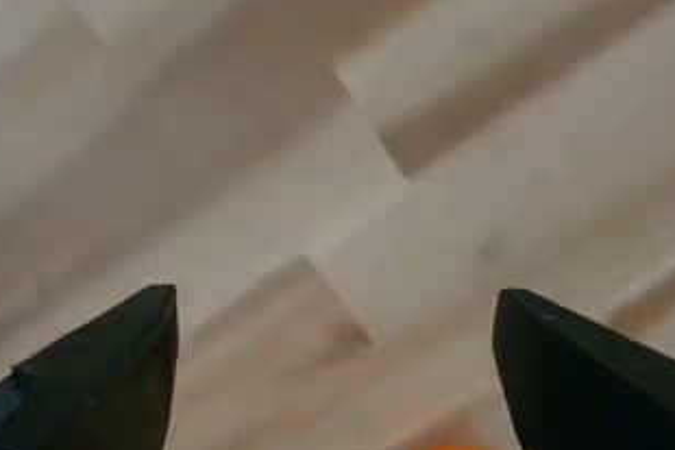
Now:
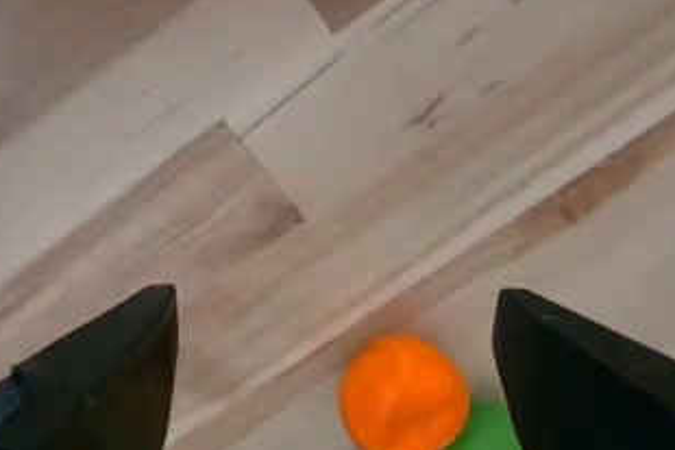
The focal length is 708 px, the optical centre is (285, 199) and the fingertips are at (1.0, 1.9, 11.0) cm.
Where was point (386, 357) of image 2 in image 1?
out of view
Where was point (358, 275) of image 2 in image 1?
[419, 391]
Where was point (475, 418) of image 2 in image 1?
out of view
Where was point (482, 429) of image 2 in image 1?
out of view
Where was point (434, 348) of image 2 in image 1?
out of view
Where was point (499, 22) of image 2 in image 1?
[554, 171]
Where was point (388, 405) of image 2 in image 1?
out of view
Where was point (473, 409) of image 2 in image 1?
out of view
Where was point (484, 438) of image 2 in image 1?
out of view
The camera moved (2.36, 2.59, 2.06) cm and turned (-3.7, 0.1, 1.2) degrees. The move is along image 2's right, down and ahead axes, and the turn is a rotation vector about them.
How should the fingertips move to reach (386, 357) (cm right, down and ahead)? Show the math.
Match in image 1: out of view, so can't triangulate
Estimated depth ~ 22.7 cm
Right of the camera = (x - centre x) * depth / focal length = (386 - 285) * 22.7 / 708 = 3.2 cm
Down from the camera = (y - centre y) * depth / focal length = (357 - 199) * 22.7 / 708 = 5.1 cm
From the fingertips = (right, down, depth) - fingertips = (3.2, 5.1, 22.7) - (1.0, 1.9, 11.0) = (2.2, 3.2, 11.7) cm
Between the fingers? no
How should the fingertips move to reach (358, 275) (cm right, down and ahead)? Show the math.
Match in image 1: (419, 391)
Lens distortion: small
Without the rotation = (419, 391) rotated by (3.7, -0.1, -1.2) degrees = (419, 340)
Disparity in y = 340 - 275 = 65 px
Pixels from centre = 340 - 199 = 141 px
Depth = (focal length * move down - pixels from centre * move ahead) / disparity = (708 * 2.59 - 141 * 2.06) / 65 = (1833.72 - 290.46) / 65 = 1543.26 / 65 = 23.7 cm
Right of the camera = (x - centre x) * depth / focal length = (358 - 285) * 23.7 / 708 = 2.4 cm
Down from the camera = (y - centre y) * depth / focal length = (275 - 199) * 23.7 / 708 = 2.5 cm
From the fingertips = (right, down, depth) - fingertips = (2.4, 2.5, 23.7) - (1.0, 1.9, 11.0) = (1.4, 0.6, 12.7) cm
Between the fingers? no
